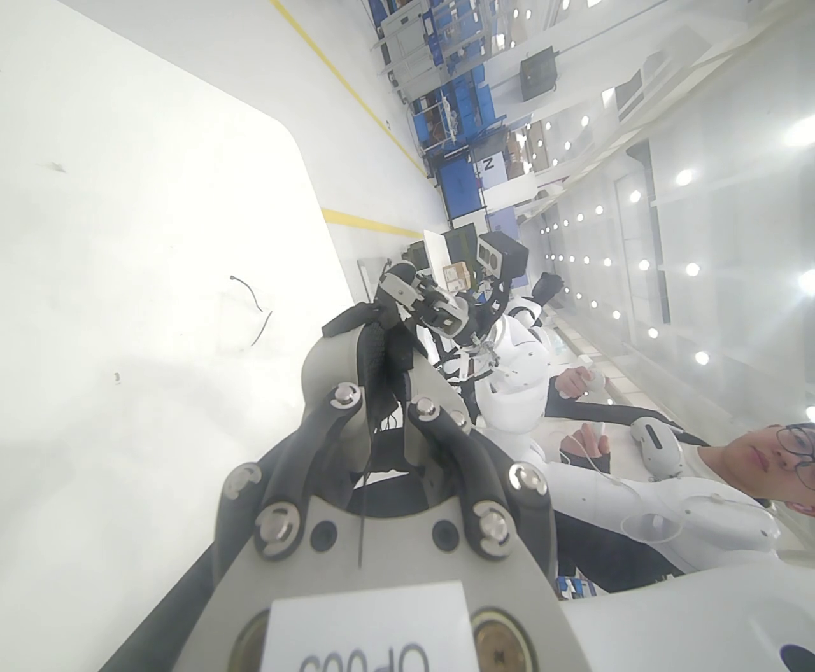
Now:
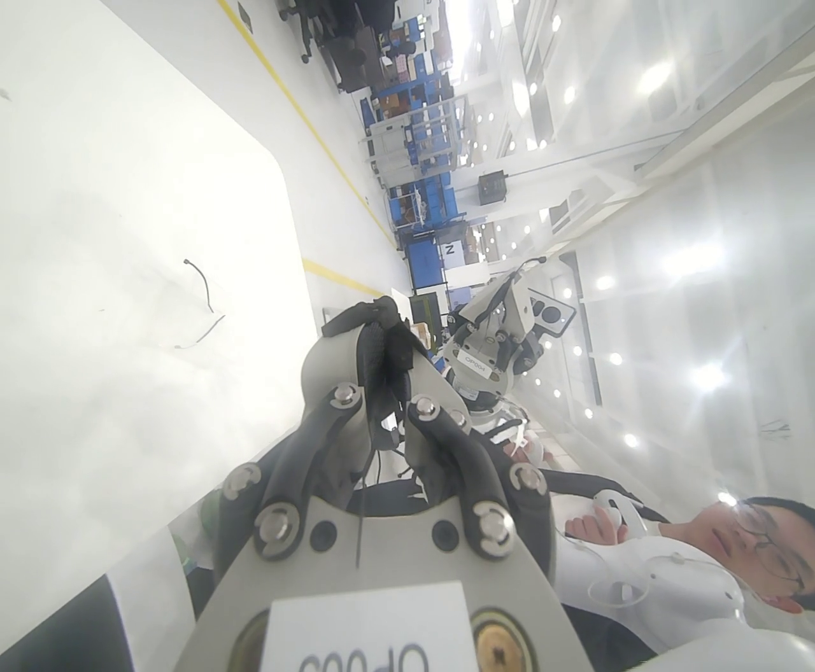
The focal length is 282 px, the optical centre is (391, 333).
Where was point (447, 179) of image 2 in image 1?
[481, 74]
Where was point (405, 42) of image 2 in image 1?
out of view
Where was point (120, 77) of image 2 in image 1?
[132, 105]
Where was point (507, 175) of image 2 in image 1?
[557, 53]
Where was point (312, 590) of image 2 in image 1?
on the gripper
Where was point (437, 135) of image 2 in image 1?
[464, 16]
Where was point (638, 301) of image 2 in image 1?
[730, 195]
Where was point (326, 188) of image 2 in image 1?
[342, 121]
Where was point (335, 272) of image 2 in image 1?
[365, 218]
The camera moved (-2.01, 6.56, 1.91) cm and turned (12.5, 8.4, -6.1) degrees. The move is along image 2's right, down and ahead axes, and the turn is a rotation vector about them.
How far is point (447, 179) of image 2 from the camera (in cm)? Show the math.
Match in image 1: (481, 74)
Lens distortion: small
Corrected for the turn = (481, 74) rotated by (-12.5, -8.4, 6.1) degrees = (447, 183)
Disparity in y = 183 − 179 = 4 px, too small to triangulate
Depth by eye ≈ 555.7 cm
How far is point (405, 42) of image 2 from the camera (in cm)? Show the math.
Match in image 1: out of view, so can't triangulate
Depth by eye ≈ 371.2 cm
